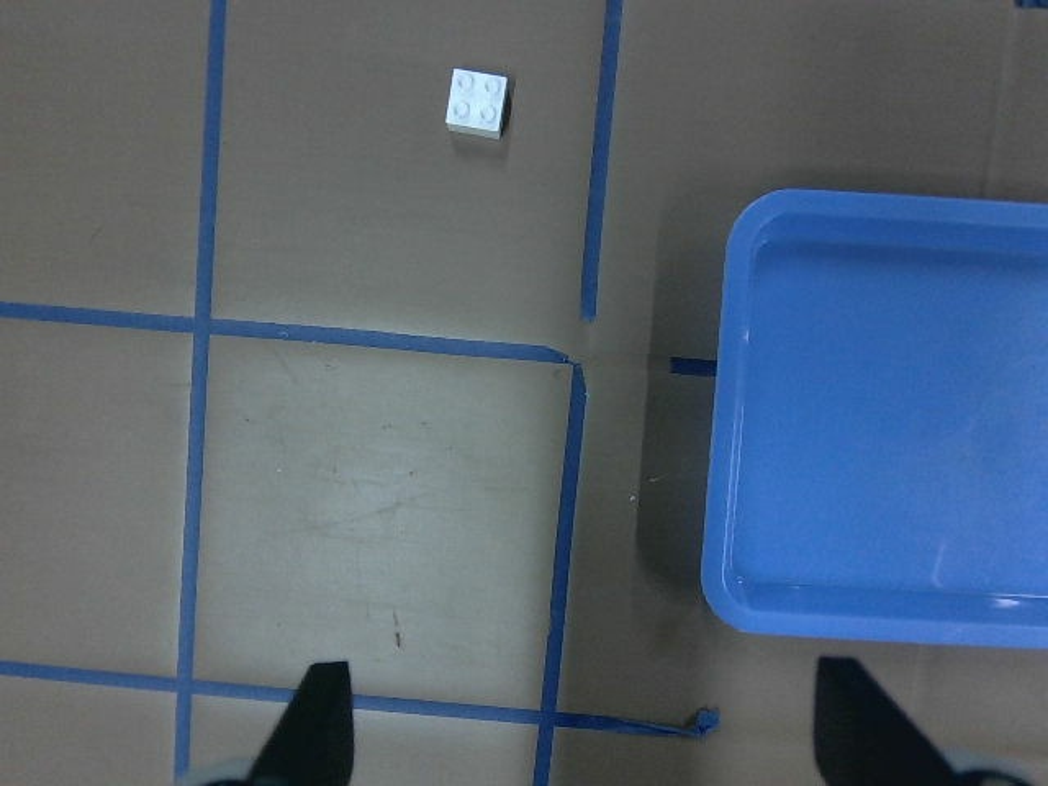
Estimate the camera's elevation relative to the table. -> roughly 428 mm
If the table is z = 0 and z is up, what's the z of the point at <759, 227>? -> roughly 42 mm
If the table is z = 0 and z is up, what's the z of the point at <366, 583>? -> roughly 0 mm
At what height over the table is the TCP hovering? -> roughly 275 mm
